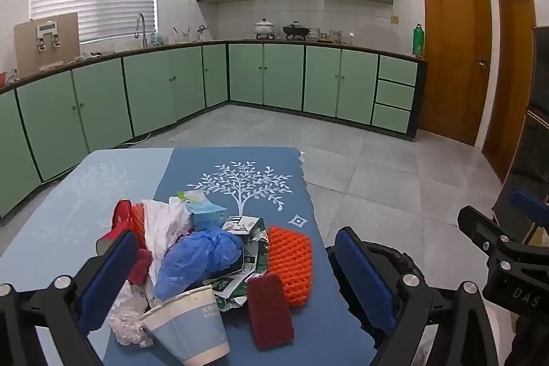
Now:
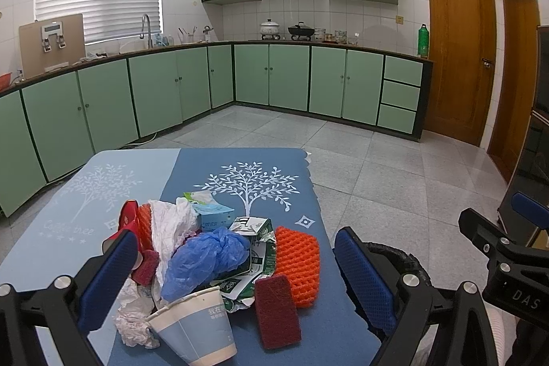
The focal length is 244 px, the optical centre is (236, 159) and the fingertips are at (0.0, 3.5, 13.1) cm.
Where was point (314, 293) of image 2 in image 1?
[306, 292]
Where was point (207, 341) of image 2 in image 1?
[200, 339]
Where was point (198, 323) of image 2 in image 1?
[190, 322]
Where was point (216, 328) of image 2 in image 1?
[209, 327]
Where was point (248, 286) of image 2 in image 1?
[241, 285]
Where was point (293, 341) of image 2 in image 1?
[286, 340]
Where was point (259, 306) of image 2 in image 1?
[252, 305]
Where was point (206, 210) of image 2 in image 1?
[198, 210]
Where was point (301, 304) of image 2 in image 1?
[294, 303]
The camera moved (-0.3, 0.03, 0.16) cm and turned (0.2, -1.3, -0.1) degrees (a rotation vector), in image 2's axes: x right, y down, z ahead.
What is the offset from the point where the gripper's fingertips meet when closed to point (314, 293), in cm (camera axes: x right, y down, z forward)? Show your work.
Match in image 1: (306, 292)
Lens distortion: too large to triangulate
Depth ≈ 23.7 cm
Right of the camera ≈ 8.9 cm
Down from the camera ≈ 15.2 cm
Offset = (right, down, depth) - fingertips = (8.9, 15.2, 23.7) - (0.0, 3.5, 13.1) = (8.9, 11.7, 10.6) cm
Between the fingers? no
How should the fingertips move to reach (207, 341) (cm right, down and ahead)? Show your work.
Match in image 1: (200, 339)
Lens distortion: too large to triangulate
Depth ≈ 17.6 cm
Right of the camera ≈ -2.6 cm
Down from the camera ≈ 16.6 cm
Offset = (right, down, depth) - fingertips = (-2.6, 16.6, 17.6) - (0.0, 3.5, 13.1) = (-2.6, 13.1, 4.5) cm
Between the fingers? no
